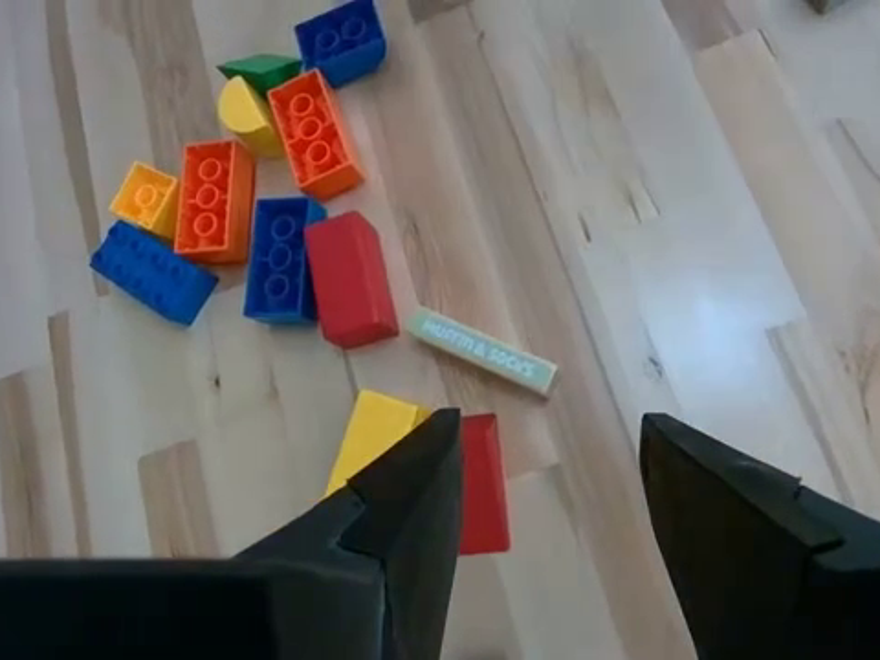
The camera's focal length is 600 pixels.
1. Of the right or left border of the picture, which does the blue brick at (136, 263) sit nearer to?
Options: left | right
left
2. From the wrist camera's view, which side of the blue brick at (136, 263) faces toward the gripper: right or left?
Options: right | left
right
